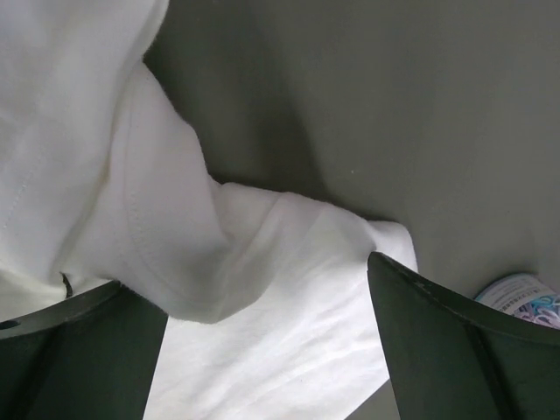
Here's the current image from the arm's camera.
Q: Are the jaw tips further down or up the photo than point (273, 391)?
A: up
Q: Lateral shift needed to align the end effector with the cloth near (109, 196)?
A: left: 4.4 cm
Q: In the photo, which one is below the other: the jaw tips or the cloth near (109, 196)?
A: the jaw tips
